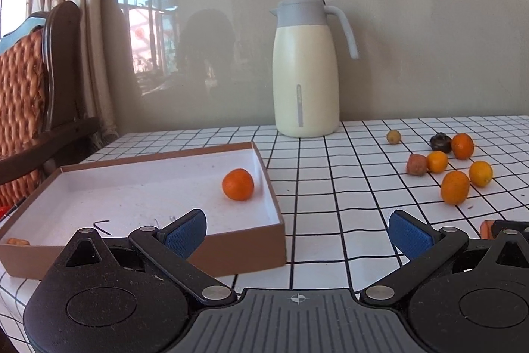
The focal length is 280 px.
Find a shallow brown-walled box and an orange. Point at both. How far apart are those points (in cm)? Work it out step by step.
Shallow brown-walled box: at (119, 196), depth ≈ 34.5 cm
Orange: at (237, 184), depth ≈ 32.6 cm
Gap across the image ≈ 19.2 cm
Depth gap = 34.5 − 32.6 = 1.9 cm
Distance = √(gap across the image² + depth gap²) = √(19.2² + 1.9²) = 19.3 cm
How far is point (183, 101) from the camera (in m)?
0.687
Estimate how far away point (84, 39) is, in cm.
57.4
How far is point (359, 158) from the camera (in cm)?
44.5
